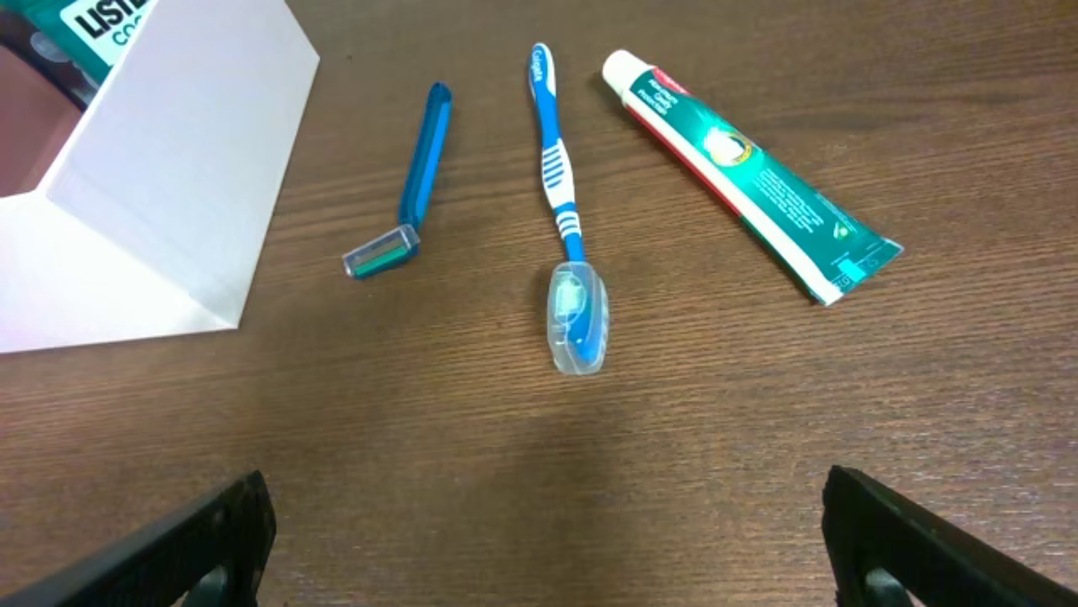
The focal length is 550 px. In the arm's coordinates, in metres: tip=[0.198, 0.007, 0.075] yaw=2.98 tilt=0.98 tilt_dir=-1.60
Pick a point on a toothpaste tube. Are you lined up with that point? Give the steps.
Toothpaste tube: at (832, 252)
Spot straight below the gripper: (591, 555)
Error right in the picture: about 0.090 m
Error up in the picture: about 0.094 m
Picture right, in the arm's axes = (cos(yaw), sin(yaw)) = (cos(2.98), sin(2.98)) = (-0.987, 0.161)
Picture up, in the arm's axes = (-sin(yaw), cos(yaw)) = (-0.161, -0.987)
Move = error right * picture right + error up * picture up = 0.090 * (-0.987, 0.161) + 0.094 * (-0.161, -0.987) = (-0.104, -0.078) m
New position = tip + move = (0.198, 0.007) + (-0.104, -0.078) = (0.094, -0.071) m
Length of the move = sqrt((-0.104)^2 + (-0.078)^2) = 0.130 m
Lined up (within 0.02 m)? 0.130 >= 0.02, so no
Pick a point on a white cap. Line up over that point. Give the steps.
White cap: at (624, 68)
Spot straight below the gripper: (591, 555)
Error right in the picture: about 0.027 m
Error up in the picture: about 0.195 m
Picture right, in the arm's axes = (cos(yaw), sin(yaw)) = (cos(2.98), sin(2.98)) = (-0.987, 0.161)
Picture up, in the arm's axes = (-sin(yaw), cos(yaw)) = (-0.161, -0.987)
Move = error right * picture right + error up * picture up = 0.027 * (-0.987, 0.161) + 0.195 * (-0.161, -0.987) = (-0.058, -0.188) m
New position = tip + move = (0.198, 0.007) + (-0.058, -0.188) = (0.140, -0.181) m
Length of the move = sqrt((-0.058)^2 + (-0.188)^2) = 0.197 m
Lined up before the move (within 0.02 m)? 0.197 >= 0.02, so no
